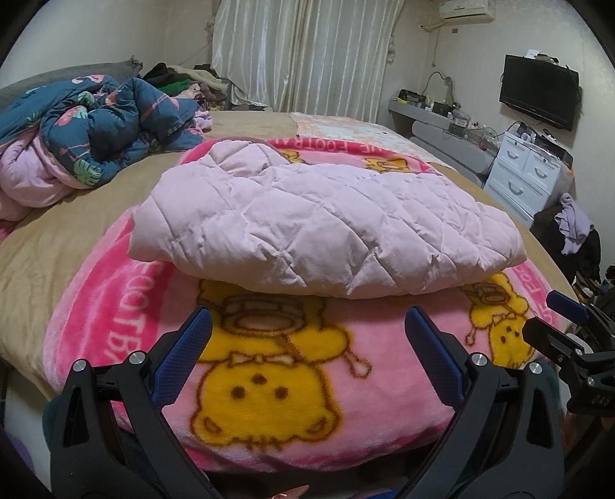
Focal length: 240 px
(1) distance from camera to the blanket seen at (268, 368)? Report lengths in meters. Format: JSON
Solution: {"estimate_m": 0.214}
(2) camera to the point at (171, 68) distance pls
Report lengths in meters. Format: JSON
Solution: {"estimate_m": 1.546}
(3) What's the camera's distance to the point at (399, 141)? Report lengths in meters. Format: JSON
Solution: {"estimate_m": 1.243}
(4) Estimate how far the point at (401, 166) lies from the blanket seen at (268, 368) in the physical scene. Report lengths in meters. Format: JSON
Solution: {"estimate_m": 0.798}
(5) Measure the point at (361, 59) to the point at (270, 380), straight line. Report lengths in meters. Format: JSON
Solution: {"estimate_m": 3.198}
